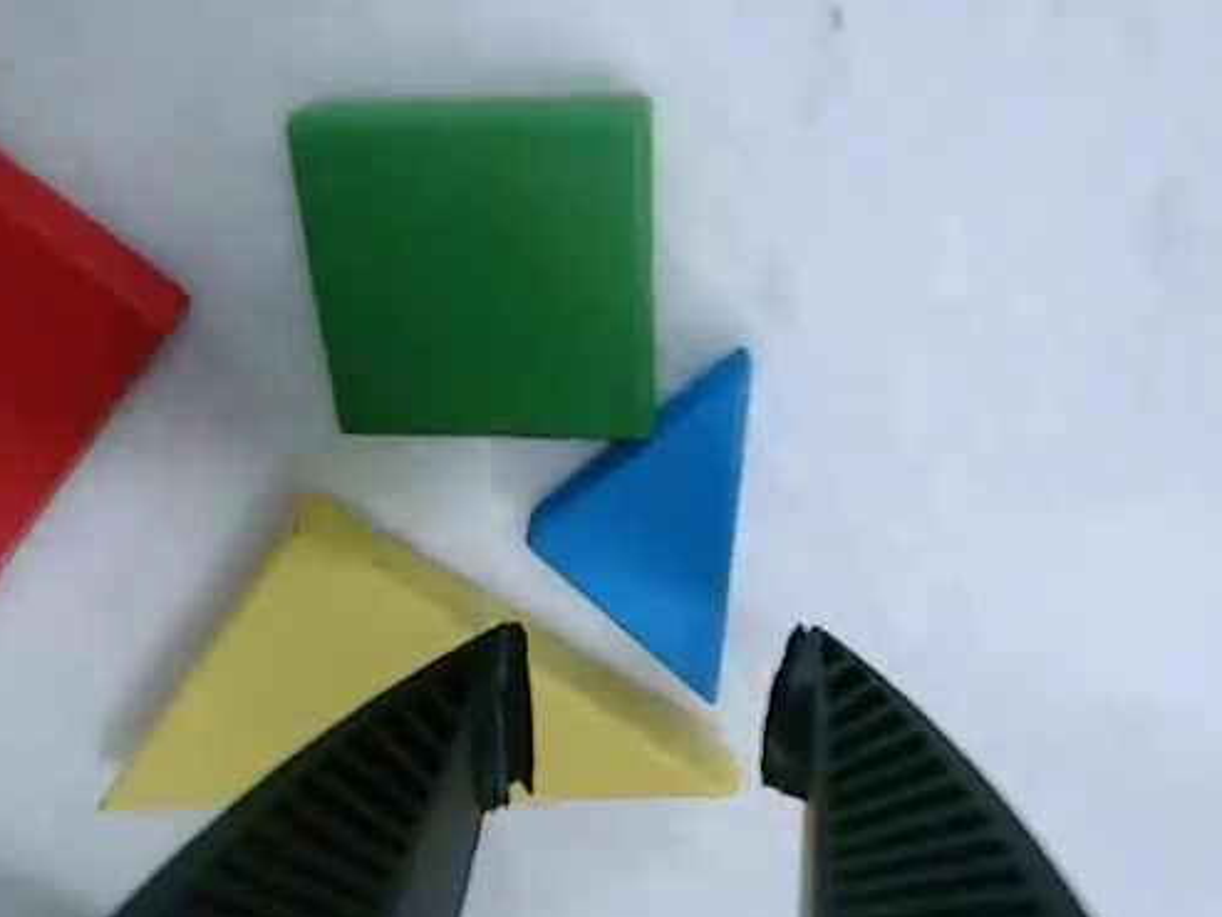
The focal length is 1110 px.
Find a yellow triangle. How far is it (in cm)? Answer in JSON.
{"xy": [360, 667], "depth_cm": 14.8}
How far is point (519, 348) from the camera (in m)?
0.119
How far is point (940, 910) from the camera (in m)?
0.087
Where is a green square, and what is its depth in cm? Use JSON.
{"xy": [477, 263], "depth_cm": 11.5}
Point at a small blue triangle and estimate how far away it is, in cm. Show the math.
Position in the image: (658, 521)
Edge pixels: (535, 506), (735, 527)
Size in pixels = sqrt((735 - 535)^2 + (527 - 506)^2) = 201 px
True size ≈ 2.5 cm
Depth = focal length * true size / size in pixels = 1110 * 2.5 / 201 = 13.8 cm
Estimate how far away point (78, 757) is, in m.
0.180
